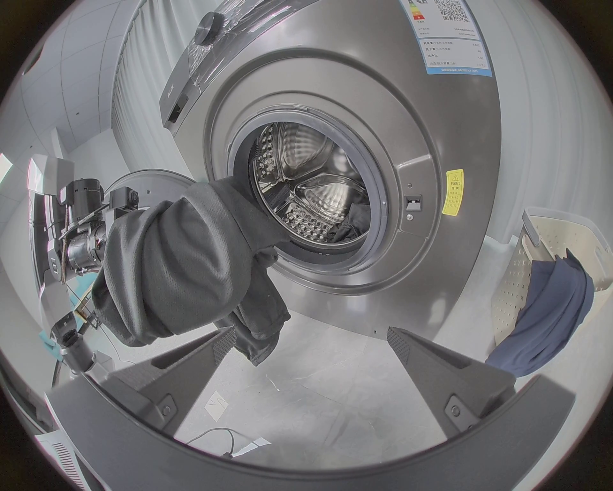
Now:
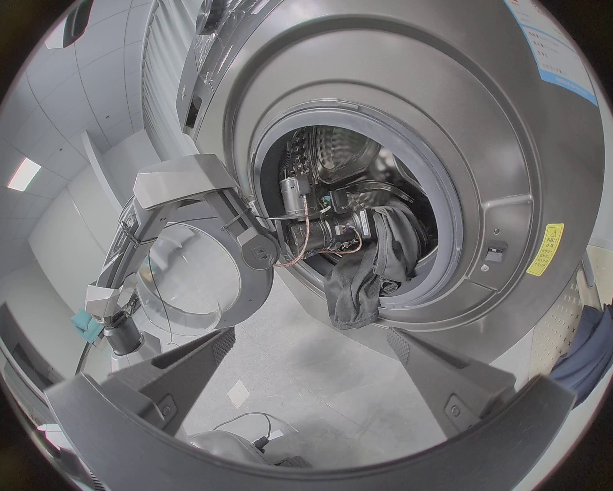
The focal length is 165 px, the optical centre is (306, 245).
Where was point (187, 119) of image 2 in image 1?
[170, 114]
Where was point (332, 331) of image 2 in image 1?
[302, 317]
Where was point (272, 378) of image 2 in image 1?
[248, 369]
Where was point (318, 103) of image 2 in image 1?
[281, 106]
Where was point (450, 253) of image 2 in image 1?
[380, 207]
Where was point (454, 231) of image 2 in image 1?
[378, 189]
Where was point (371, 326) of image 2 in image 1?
[335, 301]
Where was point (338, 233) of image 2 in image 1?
moved
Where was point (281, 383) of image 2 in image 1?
[257, 372]
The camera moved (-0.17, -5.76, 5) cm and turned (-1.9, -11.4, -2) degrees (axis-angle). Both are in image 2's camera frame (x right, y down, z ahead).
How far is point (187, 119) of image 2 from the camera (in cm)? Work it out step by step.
Match in image 1: (170, 114)
Lens distortion: too large to triangulate
Depth by eye ≈ 23.6 cm
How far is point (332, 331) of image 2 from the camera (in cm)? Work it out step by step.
Match in image 1: (302, 317)
Lens distortion: too large to triangulate
Depth by eye ≈ 57.8 cm
